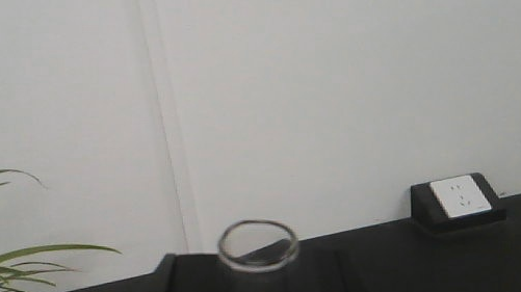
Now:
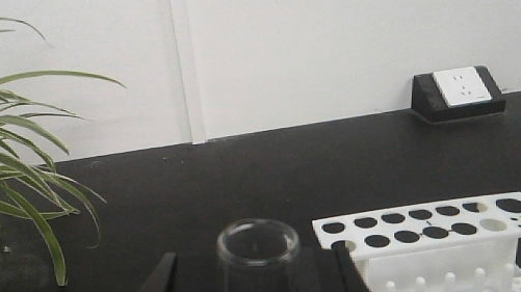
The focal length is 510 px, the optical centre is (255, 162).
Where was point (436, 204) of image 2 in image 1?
out of view
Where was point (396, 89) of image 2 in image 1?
[395, 200]
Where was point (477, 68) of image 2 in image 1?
[474, 175]
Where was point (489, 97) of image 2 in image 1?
[489, 206]
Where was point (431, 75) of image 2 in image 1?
[428, 185]
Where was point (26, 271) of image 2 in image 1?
out of view
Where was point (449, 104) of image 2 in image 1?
[450, 216]
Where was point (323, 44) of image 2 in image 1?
[318, 163]
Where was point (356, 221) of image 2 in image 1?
out of view
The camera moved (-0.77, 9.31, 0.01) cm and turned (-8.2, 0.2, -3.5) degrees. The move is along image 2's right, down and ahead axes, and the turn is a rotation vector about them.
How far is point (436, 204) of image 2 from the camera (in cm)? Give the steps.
In image 1: out of view, so can't triangulate
Depth ≈ 53.7 cm
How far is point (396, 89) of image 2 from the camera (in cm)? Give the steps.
In image 1: (395, 200)
Lens distortion: small
Without the rotation = (395, 200) rotated by (8.2, -0.2, 3.5) degrees = (393, 135)
Shift in y = 135 - 89 = 46 px
Pixels from centre = 135 - 162 = -27 px
Depth = (focal length * move down - pixels from centre * move ahead) / shift = (510 * 9.31 - (-27) * 0.01) / 46 = (4748.1 - (-0.27)) / 46 = 4748.37 / 46 = 103.2 cm
